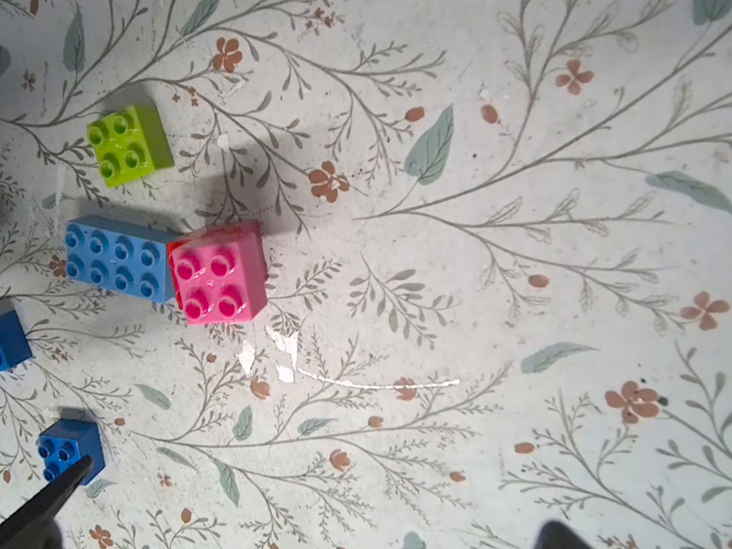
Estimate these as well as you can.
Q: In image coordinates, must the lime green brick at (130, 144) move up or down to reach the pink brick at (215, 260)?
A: down
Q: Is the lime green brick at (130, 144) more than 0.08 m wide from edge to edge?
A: no
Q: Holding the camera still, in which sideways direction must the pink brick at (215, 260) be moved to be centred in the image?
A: right
